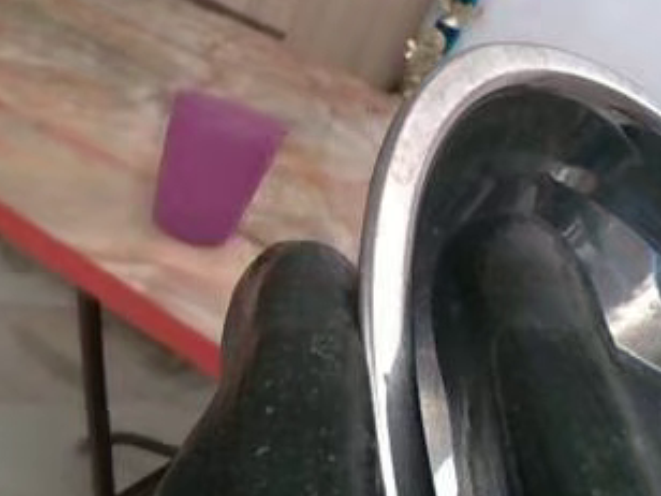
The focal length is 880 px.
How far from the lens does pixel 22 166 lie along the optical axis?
553mm

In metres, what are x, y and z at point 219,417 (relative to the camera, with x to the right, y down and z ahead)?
(-0.008, 0.013, 0.067)

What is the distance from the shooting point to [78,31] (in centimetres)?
93.4

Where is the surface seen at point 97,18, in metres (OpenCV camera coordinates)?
(-0.275, -0.272, 1.032)

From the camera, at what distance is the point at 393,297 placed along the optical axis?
84mm

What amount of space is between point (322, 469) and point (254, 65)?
1.109m

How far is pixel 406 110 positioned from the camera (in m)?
0.106

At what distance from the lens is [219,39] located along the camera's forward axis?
1206 millimetres

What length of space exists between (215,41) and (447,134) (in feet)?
3.650

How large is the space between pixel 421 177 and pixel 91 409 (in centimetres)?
80.6

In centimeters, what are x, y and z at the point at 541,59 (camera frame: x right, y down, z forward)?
(3.4, -3.0, 14.0)

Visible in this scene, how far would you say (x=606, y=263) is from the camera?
0.562ft

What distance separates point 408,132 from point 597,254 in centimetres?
8.2

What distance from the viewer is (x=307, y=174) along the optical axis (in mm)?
777

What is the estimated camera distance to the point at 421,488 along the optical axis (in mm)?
71

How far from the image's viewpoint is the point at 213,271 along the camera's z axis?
525 millimetres

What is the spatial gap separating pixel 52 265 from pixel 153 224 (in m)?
0.083
